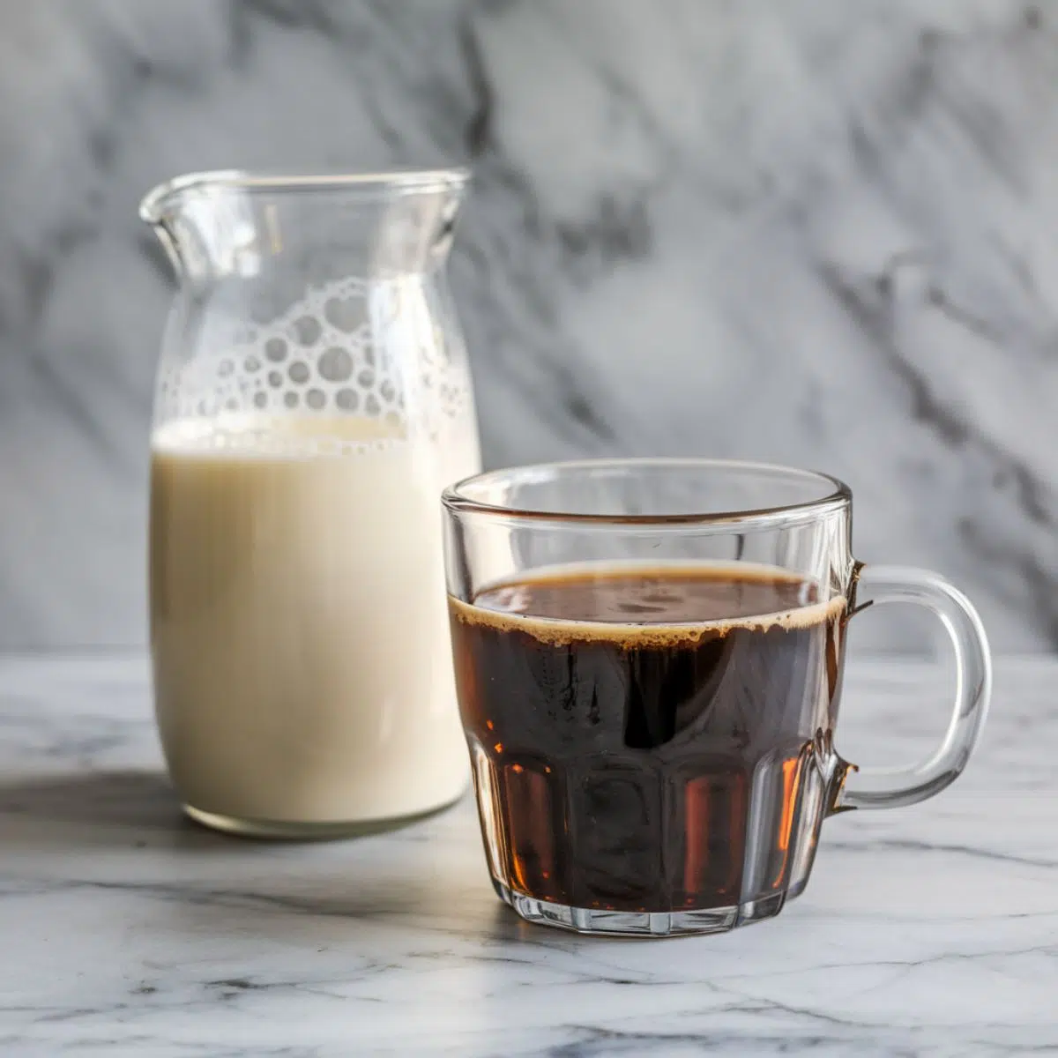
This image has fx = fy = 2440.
Planning a pinch grasp on the glass pitcher: how wide is it, in mm? No need to be exact. Spell it out. seventy-eight millimetres
How long is the glass pitcher at its longest point, in mm? No need to be exact. Spell it out. one hundred fifty-eight millimetres
Tell me the actual length of the ridged glass base near (x=640, y=919). In mm, please. No need to be exact. Spell it out. sixty-one millimetres
How long is the coffee crema foam in reality, in mm? No need to be exact. Spell it out. eighty-six millimetres
What does the pitcher neck measure lengthwise, in mm? No need to be exact. Spell it out. seventy-four millimetres
